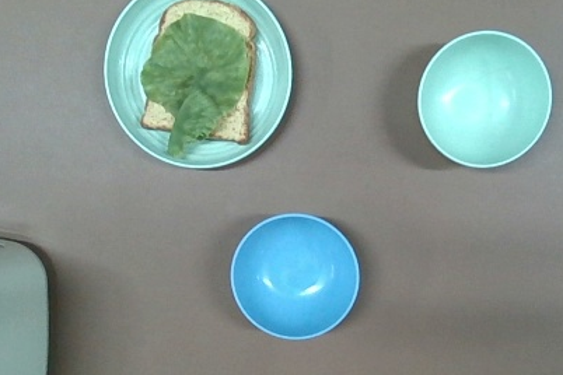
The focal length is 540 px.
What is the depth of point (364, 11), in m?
0.59
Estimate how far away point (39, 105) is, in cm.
60.3
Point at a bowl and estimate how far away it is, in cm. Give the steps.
Position in the image: (483, 97)
Endpoints: (484, 31), (484, 167)
Size in pixels = 167 − 31 = 136 px
Real size ≈ 13.7 cm
Distance from the camera = focal length × real size ÷ size in pixels = 540 × 13.7 ÷ 136 = 54.4 cm
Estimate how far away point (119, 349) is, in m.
0.64
